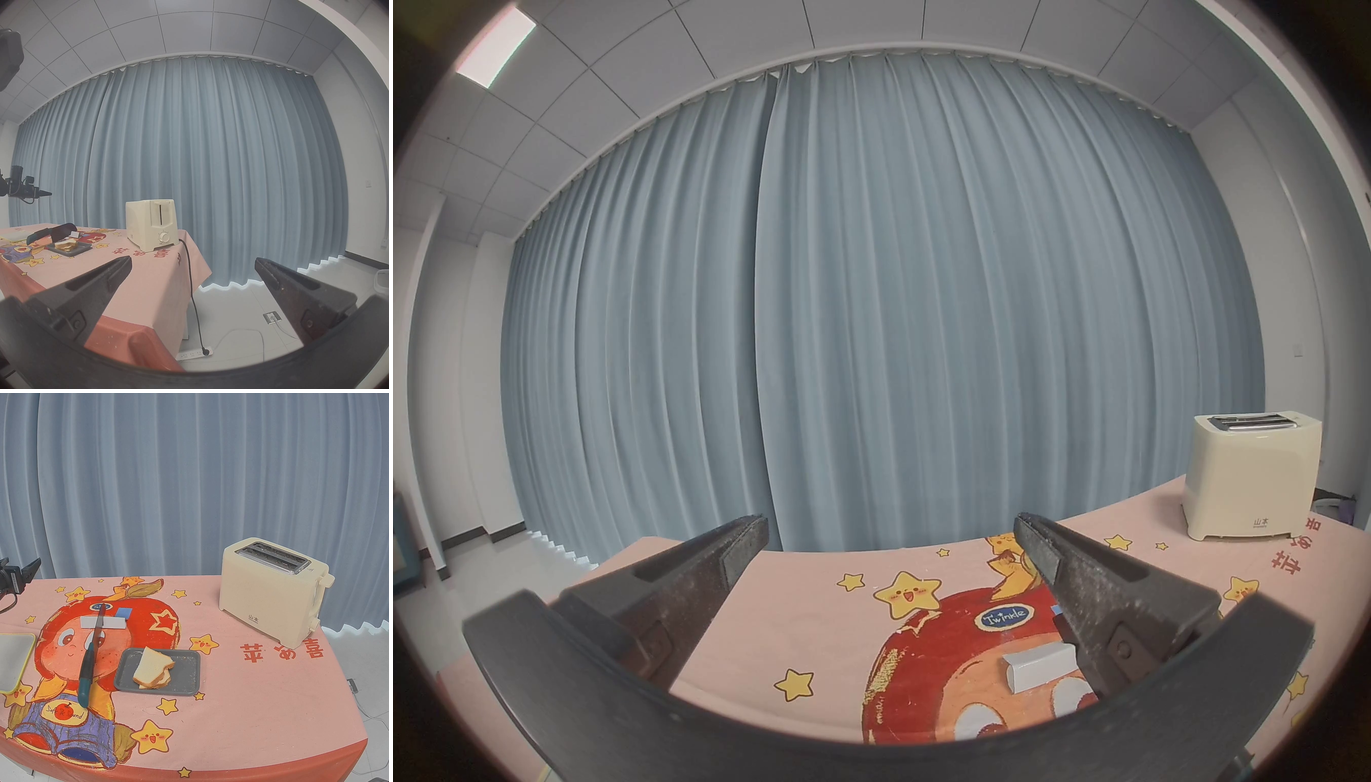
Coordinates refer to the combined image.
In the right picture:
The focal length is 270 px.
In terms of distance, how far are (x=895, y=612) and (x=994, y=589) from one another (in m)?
0.12

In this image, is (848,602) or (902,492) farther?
(902,492)

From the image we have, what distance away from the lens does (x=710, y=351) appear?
874 mm

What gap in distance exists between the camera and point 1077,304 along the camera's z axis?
834 mm

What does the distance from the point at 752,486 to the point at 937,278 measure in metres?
0.98

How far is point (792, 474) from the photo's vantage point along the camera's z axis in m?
0.88

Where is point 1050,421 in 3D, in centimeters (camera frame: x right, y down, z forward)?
(59.6, 11.0, 83.6)

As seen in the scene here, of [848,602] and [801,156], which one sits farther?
[801,156]

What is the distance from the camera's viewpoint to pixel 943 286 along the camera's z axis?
0.85 metres

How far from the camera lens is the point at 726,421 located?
2.898 feet

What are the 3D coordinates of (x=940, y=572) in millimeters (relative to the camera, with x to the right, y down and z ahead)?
(80, 246, 311)

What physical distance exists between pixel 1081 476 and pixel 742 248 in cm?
154.9

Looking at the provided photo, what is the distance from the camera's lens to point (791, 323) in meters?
0.90

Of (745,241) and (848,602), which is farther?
(745,241)

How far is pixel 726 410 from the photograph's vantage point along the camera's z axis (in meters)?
0.88

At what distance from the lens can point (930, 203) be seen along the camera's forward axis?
836 mm

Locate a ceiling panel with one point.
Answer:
(491,44)

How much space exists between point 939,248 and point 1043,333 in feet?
1.53
